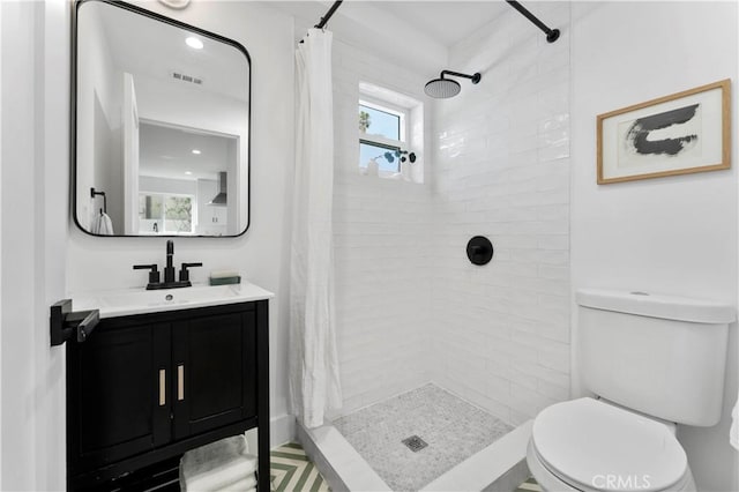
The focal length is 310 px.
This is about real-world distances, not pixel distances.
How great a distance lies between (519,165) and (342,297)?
4.44ft

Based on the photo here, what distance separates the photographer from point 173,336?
116 centimetres

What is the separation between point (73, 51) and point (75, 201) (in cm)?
60

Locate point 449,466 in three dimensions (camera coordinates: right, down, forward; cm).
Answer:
(40, 111, 158)

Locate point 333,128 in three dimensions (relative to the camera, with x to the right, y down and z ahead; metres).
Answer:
(-0.21, -0.68, 1.82)

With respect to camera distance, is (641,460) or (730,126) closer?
(641,460)

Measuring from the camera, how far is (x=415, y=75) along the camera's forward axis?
7.80 feet

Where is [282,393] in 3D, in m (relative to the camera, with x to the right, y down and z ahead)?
(-0.50, 0.84, 1.79)

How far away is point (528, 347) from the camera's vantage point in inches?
72.8

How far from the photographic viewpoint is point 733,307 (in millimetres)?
1167

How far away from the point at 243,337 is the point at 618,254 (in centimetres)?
174

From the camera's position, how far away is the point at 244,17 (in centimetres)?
166

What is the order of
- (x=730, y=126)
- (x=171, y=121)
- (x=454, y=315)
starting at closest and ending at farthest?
(x=730, y=126), (x=171, y=121), (x=454, y=315)

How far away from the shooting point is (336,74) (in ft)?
6.55

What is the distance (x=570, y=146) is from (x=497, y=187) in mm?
454

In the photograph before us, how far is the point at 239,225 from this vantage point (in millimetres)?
1622

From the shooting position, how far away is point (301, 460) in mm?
1651

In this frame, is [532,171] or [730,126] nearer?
[730,126]

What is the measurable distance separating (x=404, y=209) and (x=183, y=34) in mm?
1582

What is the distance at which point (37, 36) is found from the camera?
1.68ft

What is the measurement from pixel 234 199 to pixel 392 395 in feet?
5.51

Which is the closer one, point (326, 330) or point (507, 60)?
point (326, 330)

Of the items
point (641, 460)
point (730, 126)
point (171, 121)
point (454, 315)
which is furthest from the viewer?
point (454, 315)
